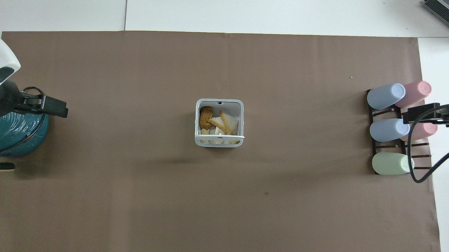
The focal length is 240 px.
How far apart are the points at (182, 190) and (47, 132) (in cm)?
52.9
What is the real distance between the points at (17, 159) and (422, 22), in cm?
160.3
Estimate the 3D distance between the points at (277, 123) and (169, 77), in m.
0.440
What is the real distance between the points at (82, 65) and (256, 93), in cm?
66.4
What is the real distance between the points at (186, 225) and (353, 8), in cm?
104.8
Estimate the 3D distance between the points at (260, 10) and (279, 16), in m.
0.080
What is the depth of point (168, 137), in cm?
87.4
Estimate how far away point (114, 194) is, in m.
0.833
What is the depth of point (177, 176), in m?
0.854
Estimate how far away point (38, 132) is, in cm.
81.6
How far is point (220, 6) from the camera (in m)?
0.948
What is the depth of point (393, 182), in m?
0.855
